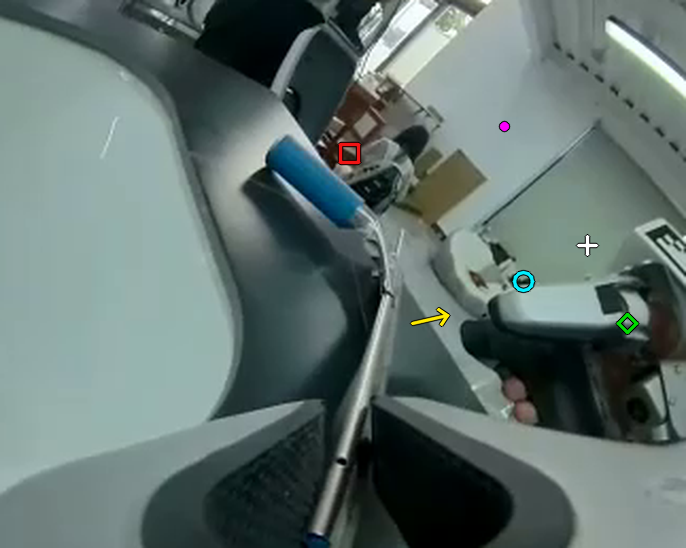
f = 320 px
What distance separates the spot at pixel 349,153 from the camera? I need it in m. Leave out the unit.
2.89
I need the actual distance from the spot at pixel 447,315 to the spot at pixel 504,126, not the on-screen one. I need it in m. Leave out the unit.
2.86
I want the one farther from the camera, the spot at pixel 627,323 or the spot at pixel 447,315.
spot at pixel 447,315
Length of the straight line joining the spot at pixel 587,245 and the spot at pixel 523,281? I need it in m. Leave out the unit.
1.04
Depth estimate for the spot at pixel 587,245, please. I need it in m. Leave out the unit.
3.49
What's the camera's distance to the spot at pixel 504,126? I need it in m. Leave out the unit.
3.80
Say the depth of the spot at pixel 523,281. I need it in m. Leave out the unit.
3.53
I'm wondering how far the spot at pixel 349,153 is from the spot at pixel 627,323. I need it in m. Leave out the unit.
2.98
